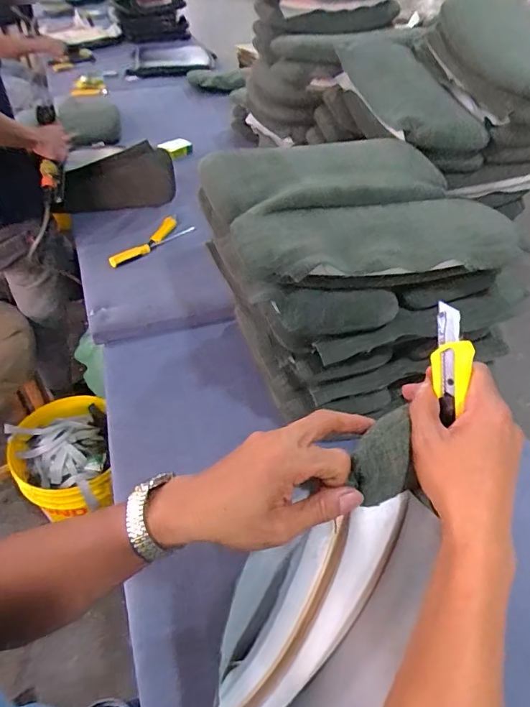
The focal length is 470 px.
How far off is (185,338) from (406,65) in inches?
33.70

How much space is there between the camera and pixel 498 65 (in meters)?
1.177

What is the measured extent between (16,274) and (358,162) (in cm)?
100.4

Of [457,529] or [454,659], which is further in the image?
[457,529]

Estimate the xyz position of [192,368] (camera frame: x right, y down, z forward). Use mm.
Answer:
(-162, 33, 1052)

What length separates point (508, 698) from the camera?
2.219 feet

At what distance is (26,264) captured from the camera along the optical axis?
4.275 ft

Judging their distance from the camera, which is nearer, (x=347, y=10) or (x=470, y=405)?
(x=470, y=405)

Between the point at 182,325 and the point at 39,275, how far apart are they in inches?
19.73

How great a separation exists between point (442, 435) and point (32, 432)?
1.363 meters

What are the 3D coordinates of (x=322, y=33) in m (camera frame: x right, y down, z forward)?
(0.184, -1.028, 1.522)

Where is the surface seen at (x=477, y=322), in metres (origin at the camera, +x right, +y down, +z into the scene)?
(0.340, -0.049, 0.759)

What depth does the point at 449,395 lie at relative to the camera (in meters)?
0.370

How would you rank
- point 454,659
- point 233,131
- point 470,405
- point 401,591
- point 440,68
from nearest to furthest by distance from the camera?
point 454,659 < point 470,405 < point 401,591 < point 440,68 < point 233,131

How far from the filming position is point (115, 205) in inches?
61.00

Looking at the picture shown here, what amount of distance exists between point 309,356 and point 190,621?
0.428m

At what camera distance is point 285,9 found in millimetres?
1454

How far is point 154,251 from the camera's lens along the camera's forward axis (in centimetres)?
130.8

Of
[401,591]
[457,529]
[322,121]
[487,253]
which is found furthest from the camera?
[322,121]

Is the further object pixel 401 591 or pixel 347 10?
pixel 347 10

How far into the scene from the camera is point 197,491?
1.133 ft

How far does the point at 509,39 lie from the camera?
3.804 feet

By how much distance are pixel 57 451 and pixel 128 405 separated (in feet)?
1.659
